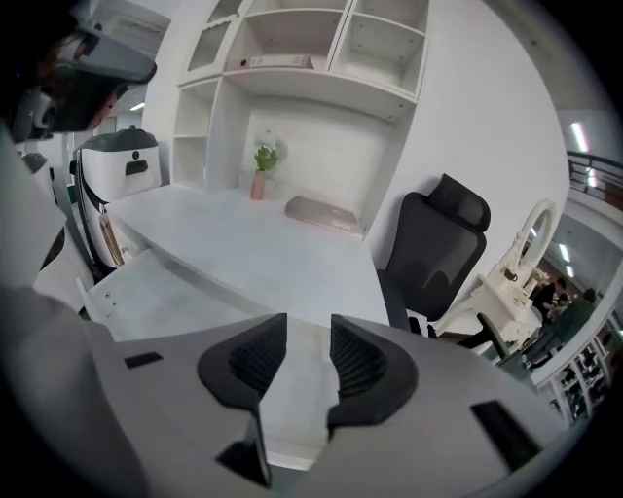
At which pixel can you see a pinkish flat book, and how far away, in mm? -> <321, 213>, 545 millimeters
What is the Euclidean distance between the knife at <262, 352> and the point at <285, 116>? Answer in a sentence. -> No knife in view, so I can't say.
